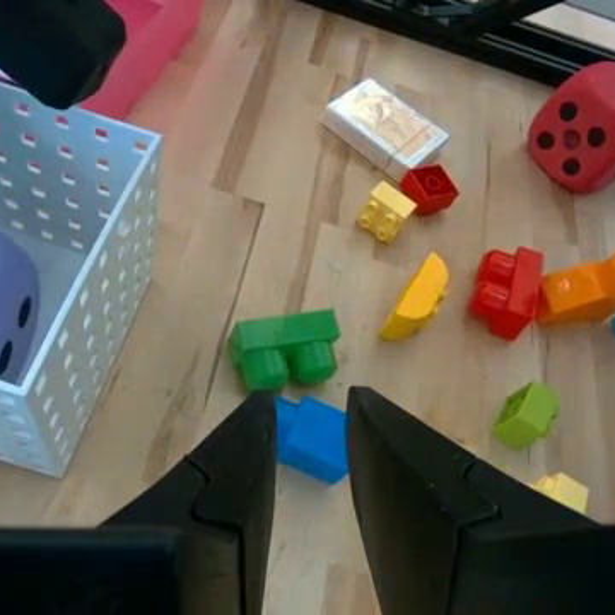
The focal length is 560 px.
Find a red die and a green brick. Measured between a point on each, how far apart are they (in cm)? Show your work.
Red die: pixel (607, 117), depth ≈ 44.9 cm
Green brick: pixel (523, 424), depth ≈ 33.7 cm
Gap across the image ≈ 26.0 cm
Depth gap = 44.9 − 33.7 = 11.2 cm
Straight-line distance = √(gap across the image² + depth gap²) = √(26.0² + 11.2²) = 28.3 cm
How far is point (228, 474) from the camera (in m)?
0.070
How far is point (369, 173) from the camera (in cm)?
46.1
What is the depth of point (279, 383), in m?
0.327
